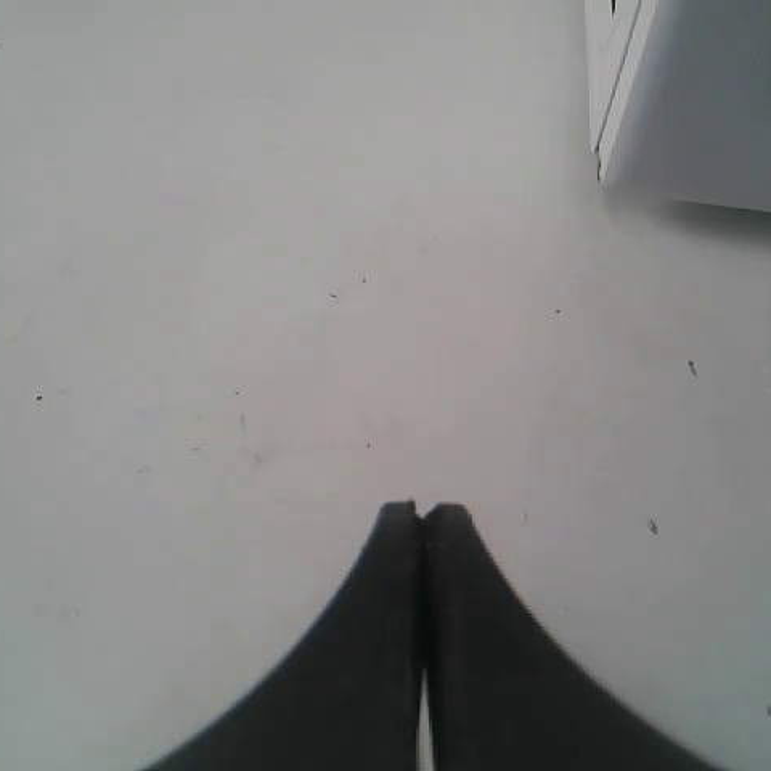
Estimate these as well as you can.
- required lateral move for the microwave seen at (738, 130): Right
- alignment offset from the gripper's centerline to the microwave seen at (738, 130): Right: 12.3 cm, then up: 4.3 cm
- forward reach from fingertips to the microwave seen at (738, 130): 21.4 cm
